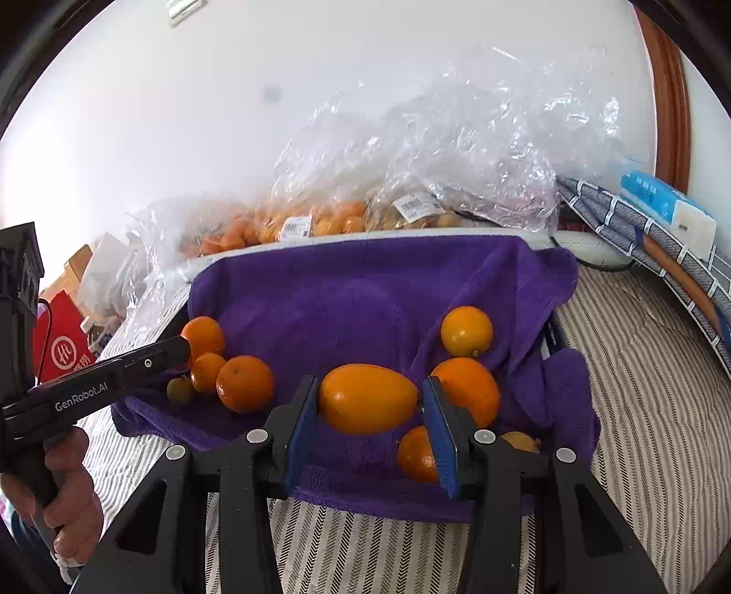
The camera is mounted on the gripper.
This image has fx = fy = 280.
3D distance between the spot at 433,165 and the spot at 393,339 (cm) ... 21.3
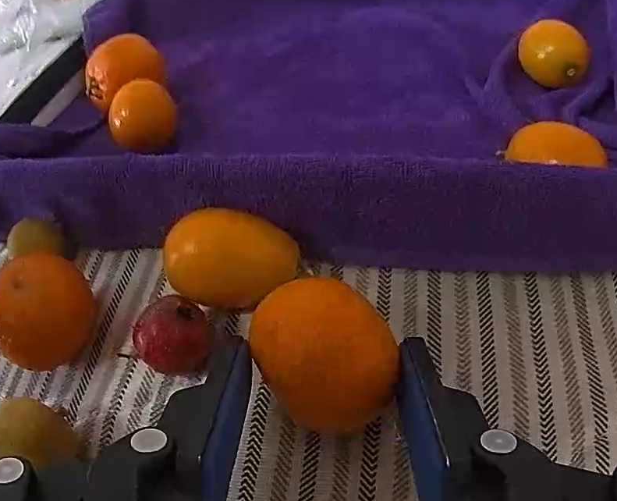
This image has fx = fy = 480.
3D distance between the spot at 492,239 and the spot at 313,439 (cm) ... 7.7
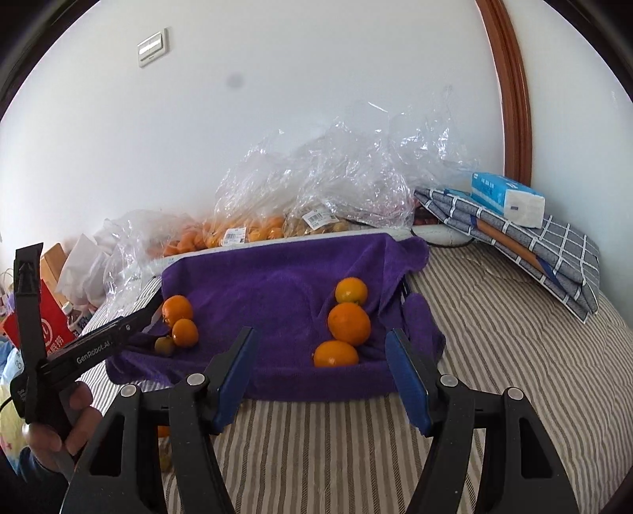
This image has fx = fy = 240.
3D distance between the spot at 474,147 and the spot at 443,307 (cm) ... 42.5
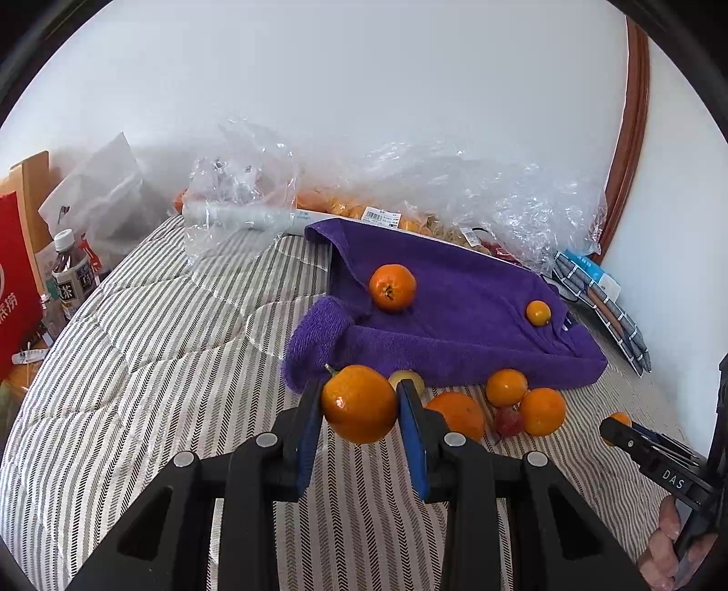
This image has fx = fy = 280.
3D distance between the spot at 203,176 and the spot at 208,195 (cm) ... 3.5
